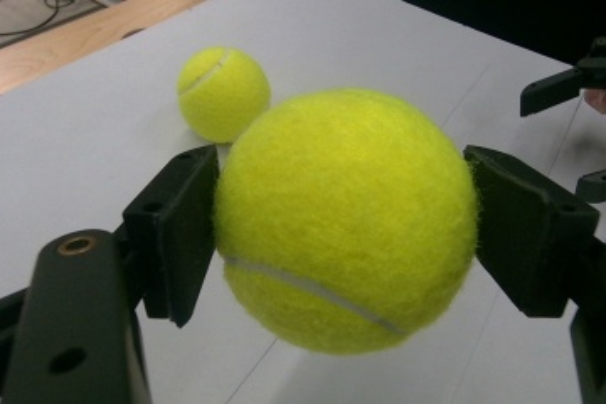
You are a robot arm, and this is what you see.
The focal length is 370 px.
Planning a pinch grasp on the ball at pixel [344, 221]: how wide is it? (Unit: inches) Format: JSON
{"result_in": 2.6}
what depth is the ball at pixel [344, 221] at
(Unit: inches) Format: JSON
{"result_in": 3.1}
